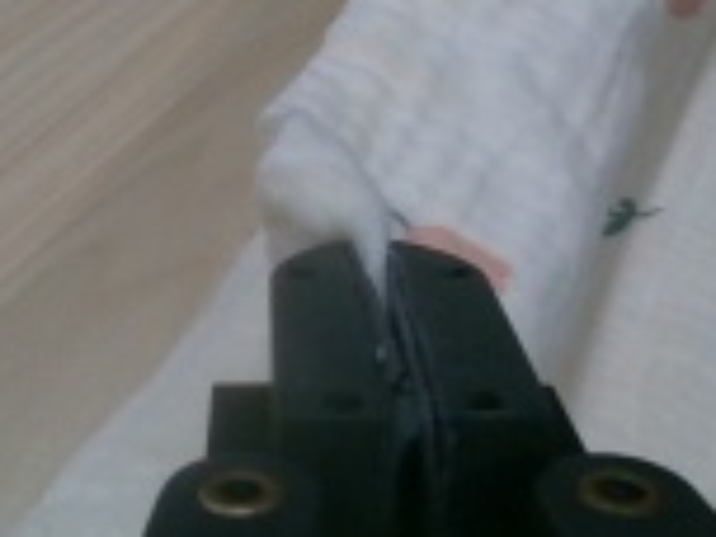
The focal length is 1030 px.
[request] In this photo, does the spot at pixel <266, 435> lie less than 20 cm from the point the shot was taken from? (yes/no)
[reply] Yes
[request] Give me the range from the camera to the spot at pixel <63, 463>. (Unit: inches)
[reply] Approx. 7.5 in
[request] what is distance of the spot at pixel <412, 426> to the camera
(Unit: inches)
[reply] Approx. 3.3 in
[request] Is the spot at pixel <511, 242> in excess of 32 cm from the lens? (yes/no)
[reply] No
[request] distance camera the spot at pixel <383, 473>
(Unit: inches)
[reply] Approx. 3.1 in
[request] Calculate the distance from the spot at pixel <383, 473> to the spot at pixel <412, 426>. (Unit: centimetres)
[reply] Approx. 0.7 cm
